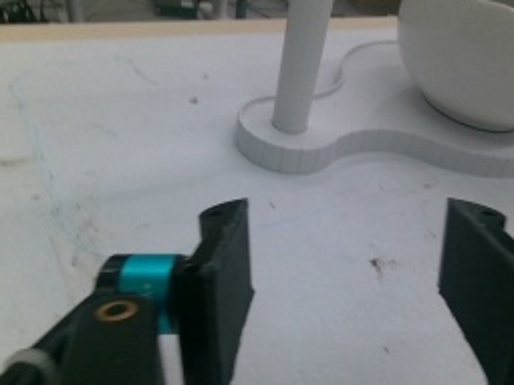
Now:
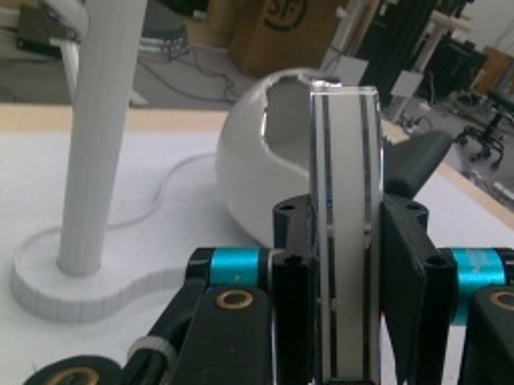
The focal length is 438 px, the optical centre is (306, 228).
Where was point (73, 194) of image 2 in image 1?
[292, 44]
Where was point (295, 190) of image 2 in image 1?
[500, 31]
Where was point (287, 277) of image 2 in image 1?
on the gripper
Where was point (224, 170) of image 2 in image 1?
[413, 31]
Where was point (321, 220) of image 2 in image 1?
moved
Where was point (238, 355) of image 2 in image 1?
on the gripper
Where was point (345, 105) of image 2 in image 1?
out of view
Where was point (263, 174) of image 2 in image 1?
[462, 21]
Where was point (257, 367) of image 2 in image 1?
on the gripper
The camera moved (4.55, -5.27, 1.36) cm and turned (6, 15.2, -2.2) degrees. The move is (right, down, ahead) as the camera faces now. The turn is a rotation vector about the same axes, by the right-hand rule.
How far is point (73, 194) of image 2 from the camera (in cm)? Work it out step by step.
Match in image 1: (292, 44)
Lens distortion: small
Without the rotation = (292, 44) rotated by (-6, -15.2, 2.2) degrees = (181, 87)
Parallax in x = 181 - 73 = 108 px
Pixels from centre = 181 - 306 = -125 px
Depth = (focal length × move right - pixels from centre × move ahead) / parallax = (438 × 4.55 - (-125) × 1.36) / 108 = (1992.9 - (-170)) / 108 = 2162.9 / 108 = 20.0 cm
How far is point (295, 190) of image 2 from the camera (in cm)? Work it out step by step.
Match in image 1: (500, 31)
Lens distortion: small
Without the rotation = (500, 31) rotated by (-6, -15.2, 2.2) degrees = (374, 101)
Parallax in y = 101 - 190 = -89 px
Pixels from centre = 101 - 228 = -127 px
Depth = (focal length × move down - pixels from centre × move ahead) / parallax = (438 × (-5.27) - (-127) × 1.36) / (-89) = (-2308.26 - (-172.72)) / (-89) = -2135.54 / (-89) = 24.0 cm
